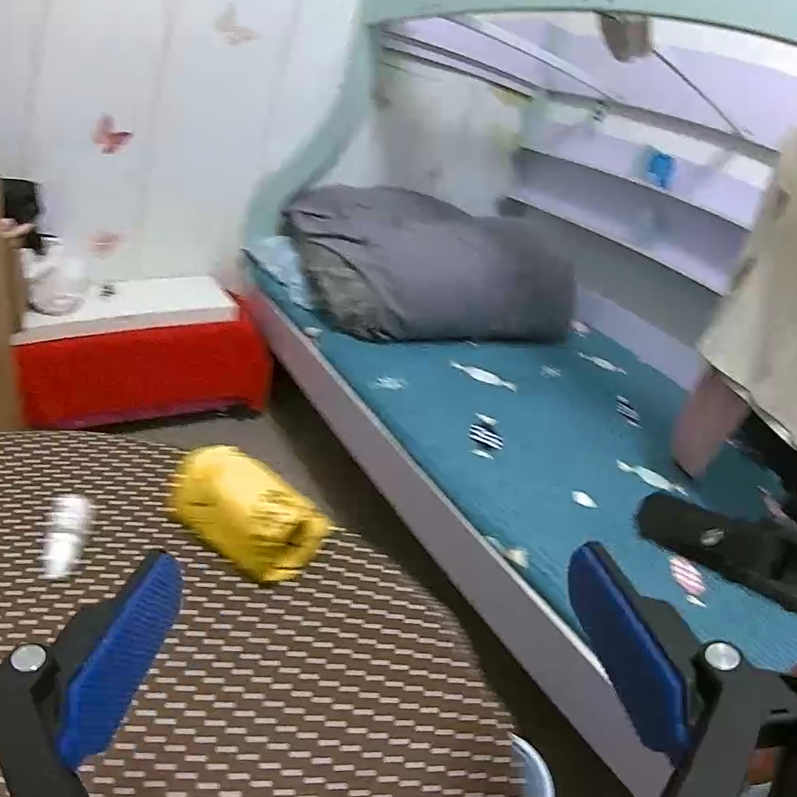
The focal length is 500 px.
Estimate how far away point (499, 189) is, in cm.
204.2
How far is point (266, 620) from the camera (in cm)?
28.1
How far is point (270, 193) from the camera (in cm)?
157.6
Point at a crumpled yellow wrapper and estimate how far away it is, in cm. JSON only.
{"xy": [247, 511], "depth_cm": 29.4}
